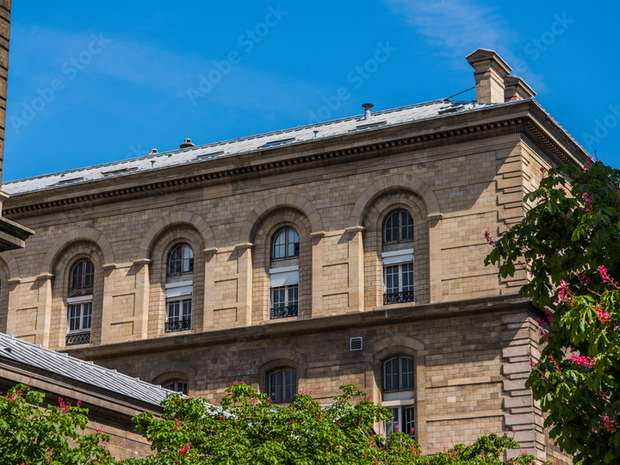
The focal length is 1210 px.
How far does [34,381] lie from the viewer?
26932mm

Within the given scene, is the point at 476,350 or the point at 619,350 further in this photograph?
the point at 476,350

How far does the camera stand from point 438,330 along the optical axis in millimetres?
43203

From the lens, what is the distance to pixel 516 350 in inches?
1648

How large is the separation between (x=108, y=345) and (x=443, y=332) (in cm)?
1390

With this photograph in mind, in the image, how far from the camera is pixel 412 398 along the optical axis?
4332 centimetres

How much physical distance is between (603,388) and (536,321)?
27837mm

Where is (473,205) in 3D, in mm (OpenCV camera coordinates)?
(5913, -984, 44118)

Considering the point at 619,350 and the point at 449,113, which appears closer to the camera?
the point at 619,350

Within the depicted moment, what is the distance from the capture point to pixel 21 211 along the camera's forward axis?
172 ft

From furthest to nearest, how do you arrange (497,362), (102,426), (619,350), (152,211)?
(152,211) → (497,362) → (102,426) → (619,350)

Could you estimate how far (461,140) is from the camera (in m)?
44.9

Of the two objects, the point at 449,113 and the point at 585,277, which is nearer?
the point at 585,277

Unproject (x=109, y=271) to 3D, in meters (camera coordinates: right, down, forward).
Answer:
(-8.27, 1.62, 50.01)

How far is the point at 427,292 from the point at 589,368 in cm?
2907

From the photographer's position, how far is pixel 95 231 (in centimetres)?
5071

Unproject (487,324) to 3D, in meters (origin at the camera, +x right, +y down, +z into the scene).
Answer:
(6.21, 3.21, 42.58)

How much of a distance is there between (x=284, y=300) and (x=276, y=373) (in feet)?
9.40

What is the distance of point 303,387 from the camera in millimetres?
44620

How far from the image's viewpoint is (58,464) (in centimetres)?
1643

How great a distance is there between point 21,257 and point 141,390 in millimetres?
18929

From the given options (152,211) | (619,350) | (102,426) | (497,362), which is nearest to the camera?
(619,350)

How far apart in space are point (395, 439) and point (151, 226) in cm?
2308
